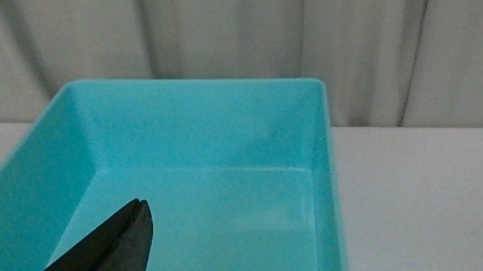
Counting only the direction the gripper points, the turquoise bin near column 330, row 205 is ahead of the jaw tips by 18.2 cm.
